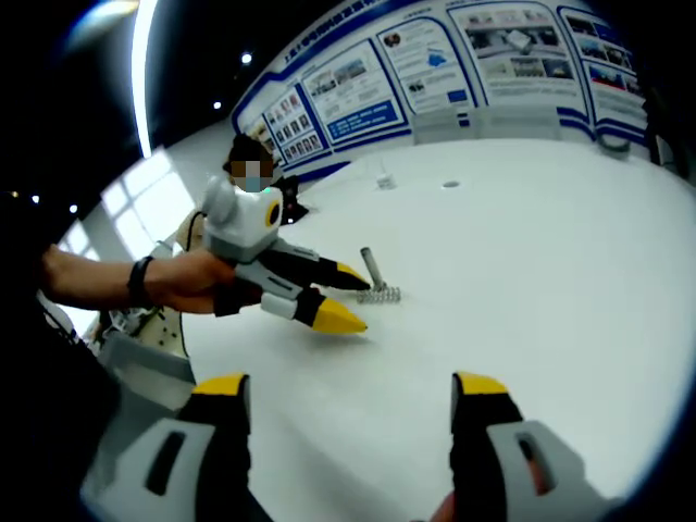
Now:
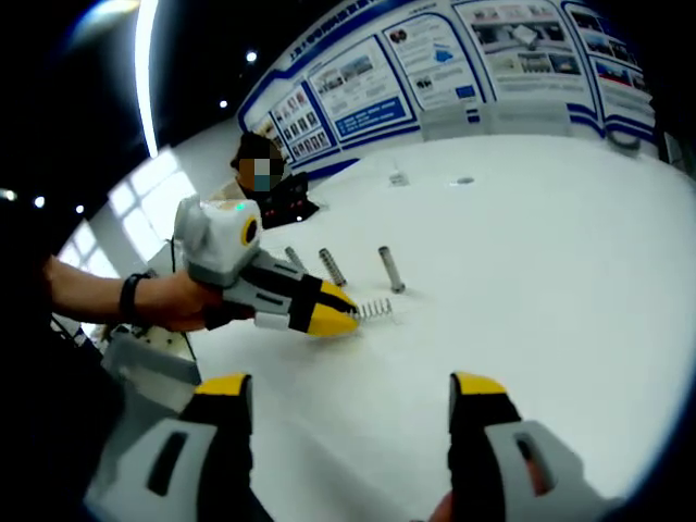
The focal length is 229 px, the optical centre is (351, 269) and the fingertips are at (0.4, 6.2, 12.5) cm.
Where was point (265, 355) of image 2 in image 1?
[263, 352]
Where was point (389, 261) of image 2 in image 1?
[371, 262]
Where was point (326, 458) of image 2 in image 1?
[324, 458]
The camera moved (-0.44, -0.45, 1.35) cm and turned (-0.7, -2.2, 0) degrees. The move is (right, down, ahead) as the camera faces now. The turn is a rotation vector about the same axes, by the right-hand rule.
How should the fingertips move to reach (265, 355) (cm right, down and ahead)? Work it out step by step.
Same point in image 1: (263, 352)
Lens distortion: small
With the camera's turn undone = (263, 352) rotated by (0.7, 2.2, 0) degrees = (273, 348)
Shift in x = 273 - 265 = 8 px, too small to triangulate
Depth ≈ 25.9 cm
Right of the camera ≈ -10.8 cm
Down from the camera ≈ 10.8 cm
From the fingertips = (right, down, depth) - fingertips = (-10.8, 10.8, 25.9) - (0.4, 6.2, 12.5) = (-11.2, 4.6, 13.4) cm
Would closing now pinch that exact spot? no
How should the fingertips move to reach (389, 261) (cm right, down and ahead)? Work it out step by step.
Same point in image 1: (371, 262)
Lens distortion: small
With the camera's turn undone = (371, 262) rotated by (0.7, 2.2, 0) degrees = (380, 259)
Shift in x = 380 - 389 = -9 px, too small to triangulate
Depth ≈ 23.5 cm
Right of the camera = (x - centre x) × depth / focal length = (389 - 351) × 23.5 / 229 = 3.9 cm
Down from the camera = (y - centre y) × depth / focal length = (261 - 269) × 23.5 / 229 = -0.8 cm
From the fingertips = (right, down, depth) - fingertips = (3.9, -0.8, 23.5) - (0.4, 6.2, 12.5) = (3.5, -7.0, 11.0) cm
Would closing now pinch that exact spot? no
